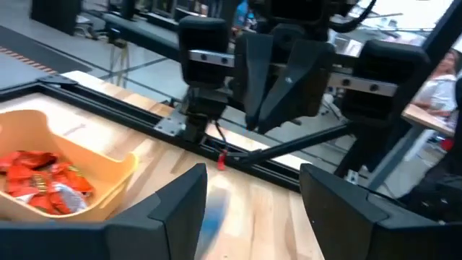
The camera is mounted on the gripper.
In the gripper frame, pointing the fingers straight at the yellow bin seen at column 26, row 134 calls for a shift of 32cm to the left and 7cm down.
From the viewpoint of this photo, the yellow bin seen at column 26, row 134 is 35cm away.
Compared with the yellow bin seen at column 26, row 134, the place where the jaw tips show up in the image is lower.
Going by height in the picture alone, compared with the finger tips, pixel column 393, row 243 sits lower.
